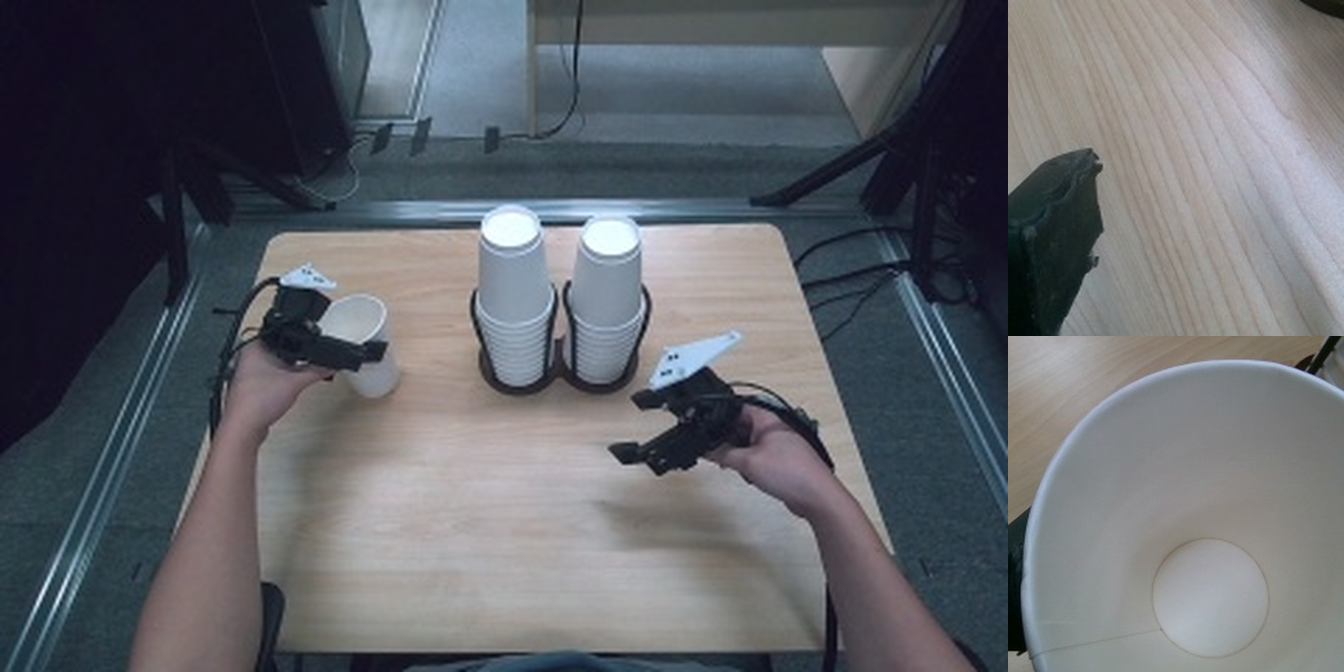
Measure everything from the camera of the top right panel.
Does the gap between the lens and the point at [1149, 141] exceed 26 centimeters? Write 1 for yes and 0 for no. 0
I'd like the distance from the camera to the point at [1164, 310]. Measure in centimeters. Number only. 16.3
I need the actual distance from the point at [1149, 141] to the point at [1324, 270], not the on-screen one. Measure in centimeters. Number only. 9.4
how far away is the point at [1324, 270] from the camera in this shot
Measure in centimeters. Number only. 15.7
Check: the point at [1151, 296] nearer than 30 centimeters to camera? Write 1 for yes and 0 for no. 1
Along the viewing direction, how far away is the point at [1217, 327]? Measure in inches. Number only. 6.2
